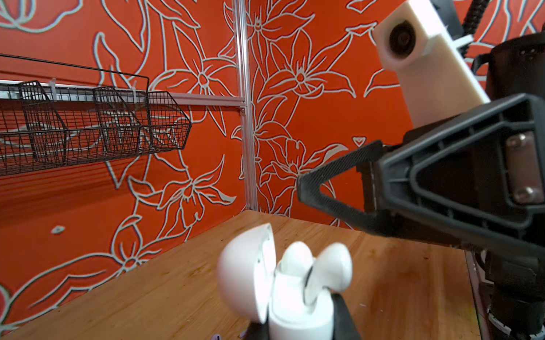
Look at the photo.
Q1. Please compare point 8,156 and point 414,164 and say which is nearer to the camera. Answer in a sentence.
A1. Of point 8,156 and point 414,164, the camera is closer to point 414,164.

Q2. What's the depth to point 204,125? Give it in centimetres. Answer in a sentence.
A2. From the viewpoint of this photo, point 204,125 is 83.5 centimetres away.

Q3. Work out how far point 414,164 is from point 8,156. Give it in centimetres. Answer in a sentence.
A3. The direct distance between point 414,164 and point 8,156 works out to 64.2 centimetres.

